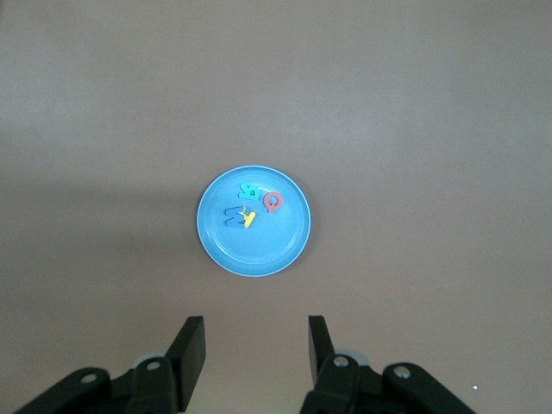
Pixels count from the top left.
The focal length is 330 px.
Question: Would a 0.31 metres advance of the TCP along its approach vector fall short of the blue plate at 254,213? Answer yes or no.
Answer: yes

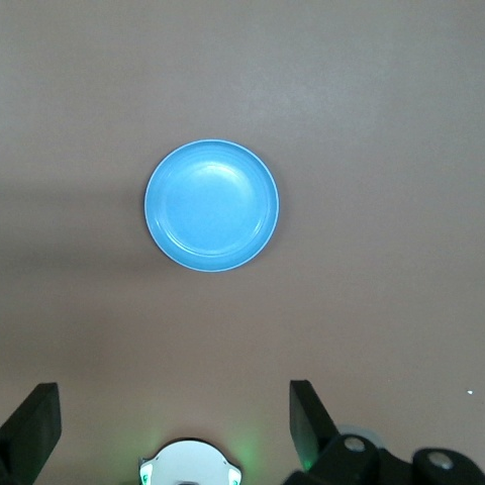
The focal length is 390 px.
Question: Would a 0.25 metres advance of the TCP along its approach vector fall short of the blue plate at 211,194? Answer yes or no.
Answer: yes

